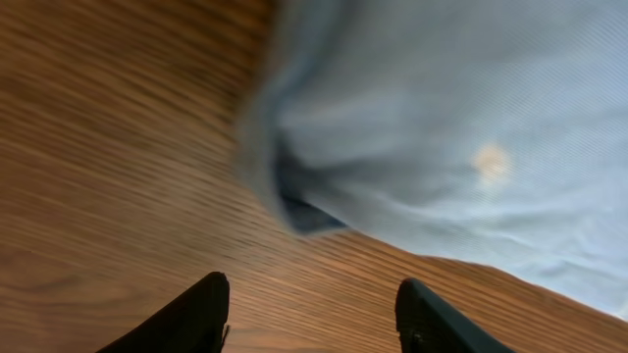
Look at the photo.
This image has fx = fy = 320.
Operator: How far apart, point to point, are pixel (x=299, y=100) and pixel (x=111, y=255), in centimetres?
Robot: They're about 11.6 centimetres apart.
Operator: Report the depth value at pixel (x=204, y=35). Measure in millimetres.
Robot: Approximately 101 millimetres.
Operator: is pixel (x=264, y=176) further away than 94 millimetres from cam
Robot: Yes
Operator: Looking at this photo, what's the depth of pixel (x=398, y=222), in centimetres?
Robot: Approximately 13.8 centimetres.
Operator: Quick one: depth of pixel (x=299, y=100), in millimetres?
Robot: Around 111 millimetres.
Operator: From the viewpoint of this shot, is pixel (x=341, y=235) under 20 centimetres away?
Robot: Yes
